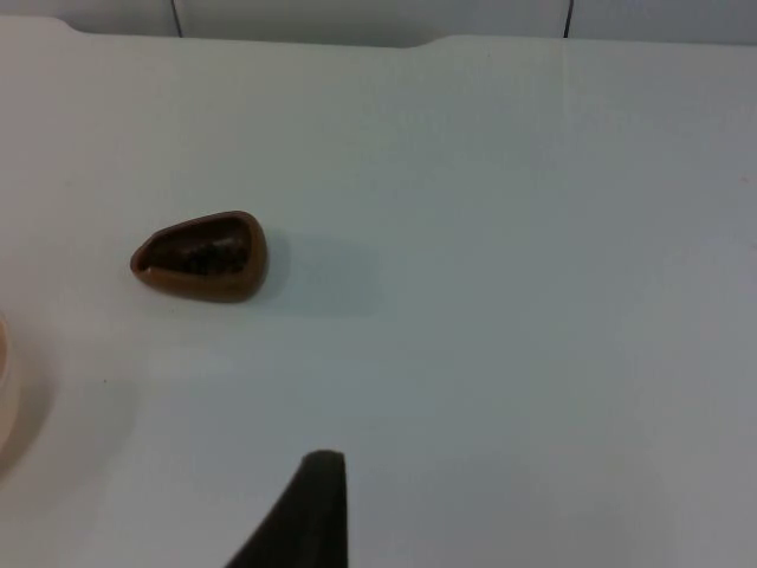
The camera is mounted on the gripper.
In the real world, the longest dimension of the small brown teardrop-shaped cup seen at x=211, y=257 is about 93 millimetres.
